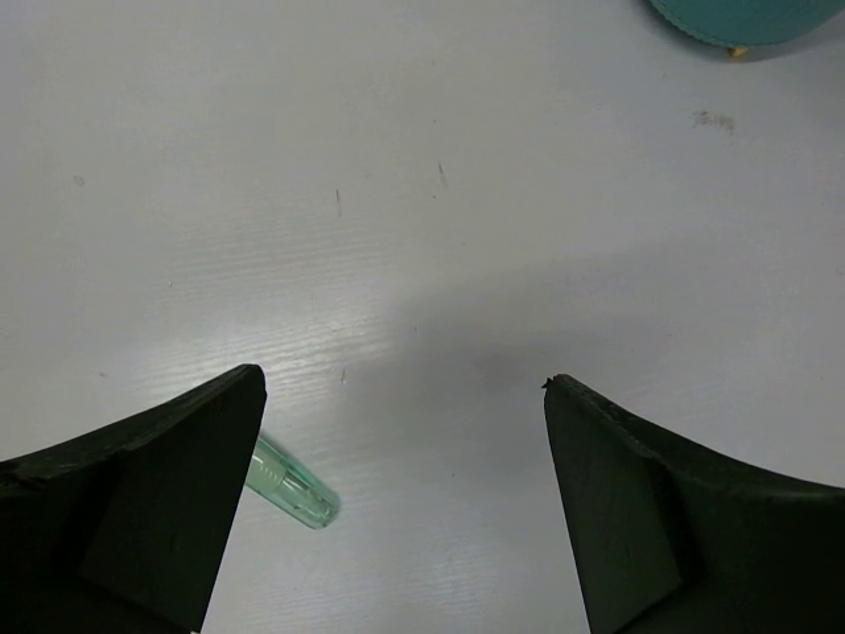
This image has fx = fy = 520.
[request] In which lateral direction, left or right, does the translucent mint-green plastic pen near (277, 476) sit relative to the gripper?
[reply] left
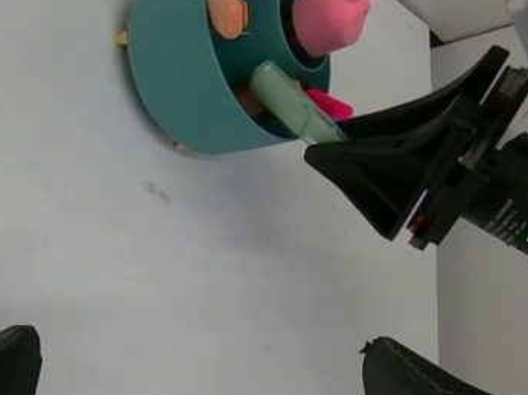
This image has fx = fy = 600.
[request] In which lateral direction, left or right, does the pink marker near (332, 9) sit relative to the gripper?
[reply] right
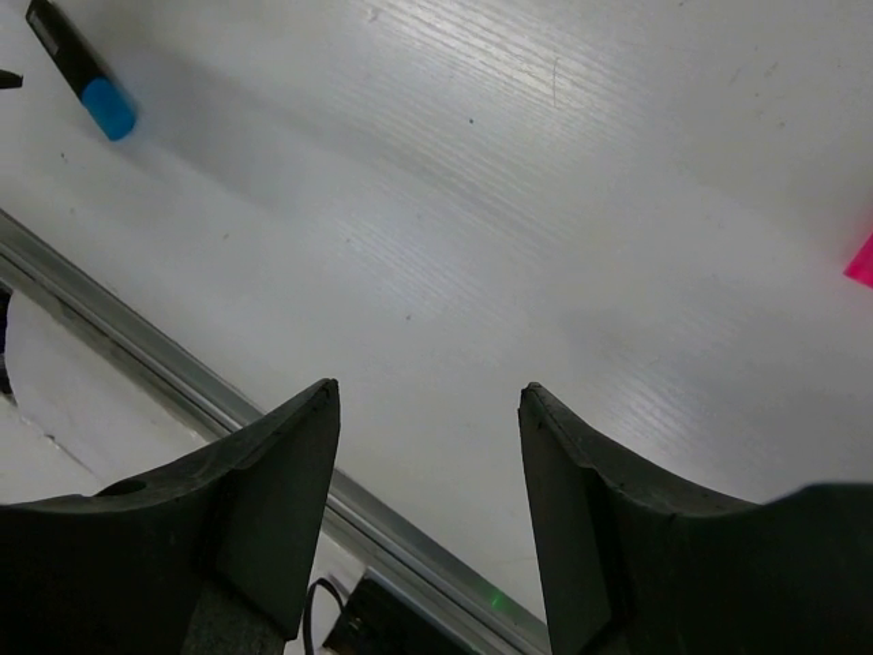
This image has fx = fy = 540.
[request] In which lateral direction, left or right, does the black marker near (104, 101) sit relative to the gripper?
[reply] left
